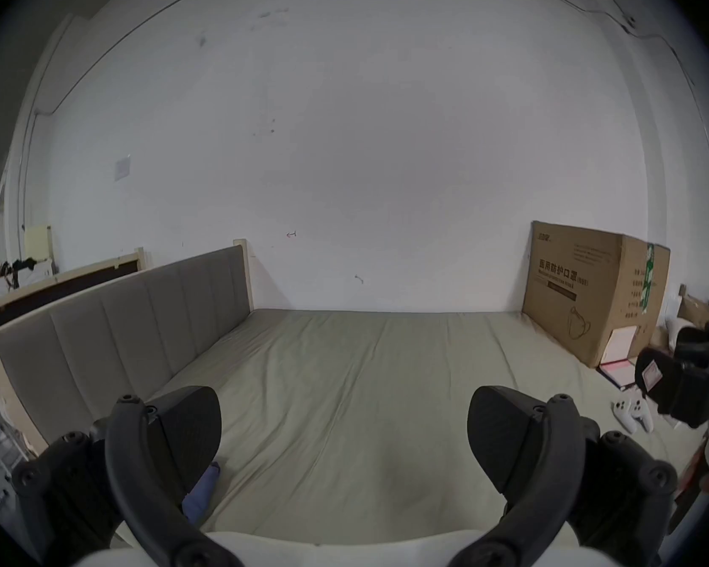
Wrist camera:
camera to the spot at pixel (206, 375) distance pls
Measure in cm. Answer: Roughly 64.4 cm.
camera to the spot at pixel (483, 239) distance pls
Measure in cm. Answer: Roughly 108.1 cm.
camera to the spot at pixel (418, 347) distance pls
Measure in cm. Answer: Roughly 84.9 cm.
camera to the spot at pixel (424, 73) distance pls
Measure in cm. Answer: Roughly 86.4 cm.
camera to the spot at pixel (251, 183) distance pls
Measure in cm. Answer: Roughly 108.6 cm.
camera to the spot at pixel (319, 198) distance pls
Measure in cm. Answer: Roughly 108.9 cm.
